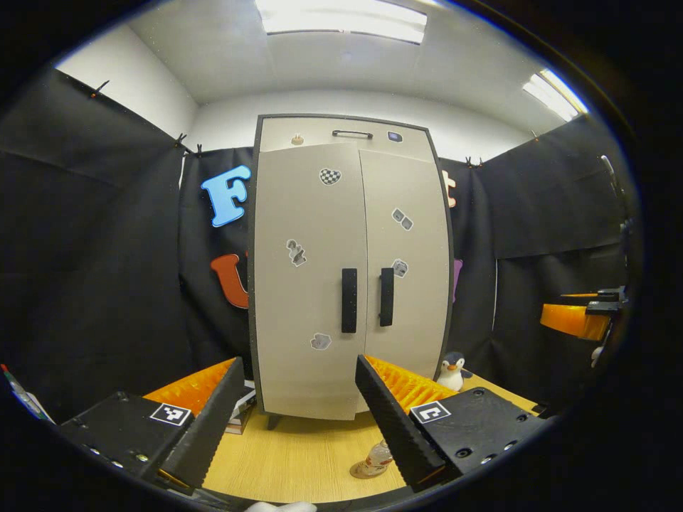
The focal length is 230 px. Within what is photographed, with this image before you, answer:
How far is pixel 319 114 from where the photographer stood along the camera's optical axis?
523 millimetres

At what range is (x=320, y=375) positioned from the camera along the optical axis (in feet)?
1.373

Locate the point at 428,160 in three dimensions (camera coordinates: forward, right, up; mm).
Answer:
(570, 258, 304)

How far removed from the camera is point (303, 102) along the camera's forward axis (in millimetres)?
1587

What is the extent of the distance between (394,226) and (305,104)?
186.7cm

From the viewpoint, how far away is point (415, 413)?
0.067 metres

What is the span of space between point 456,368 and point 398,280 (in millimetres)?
485

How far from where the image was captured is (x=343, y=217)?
1.354 feet

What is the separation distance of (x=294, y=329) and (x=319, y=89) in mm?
2266

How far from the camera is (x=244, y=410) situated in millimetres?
543

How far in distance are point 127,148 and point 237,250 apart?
0.775m

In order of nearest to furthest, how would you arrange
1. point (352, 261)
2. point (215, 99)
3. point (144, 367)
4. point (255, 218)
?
point (352, 261), point (255, 218), point (144, 367), point (215, 99)

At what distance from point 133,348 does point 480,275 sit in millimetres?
1697

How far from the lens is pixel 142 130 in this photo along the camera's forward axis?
538 millimetres

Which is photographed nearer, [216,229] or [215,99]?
[216,229]

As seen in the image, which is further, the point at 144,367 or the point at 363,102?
the point at 363,102

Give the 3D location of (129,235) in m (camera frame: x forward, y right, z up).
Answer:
(0.592, -0.788, 0.096)

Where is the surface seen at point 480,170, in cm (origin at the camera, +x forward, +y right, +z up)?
(118.6, 92.7, 61.8)

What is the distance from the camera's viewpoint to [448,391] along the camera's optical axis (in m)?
0.087

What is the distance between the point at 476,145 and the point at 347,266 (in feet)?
7.567

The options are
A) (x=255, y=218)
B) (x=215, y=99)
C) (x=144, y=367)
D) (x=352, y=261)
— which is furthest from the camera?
(x=215, y=99)

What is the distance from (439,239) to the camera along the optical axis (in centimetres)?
51.5

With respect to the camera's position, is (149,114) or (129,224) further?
(149,114)
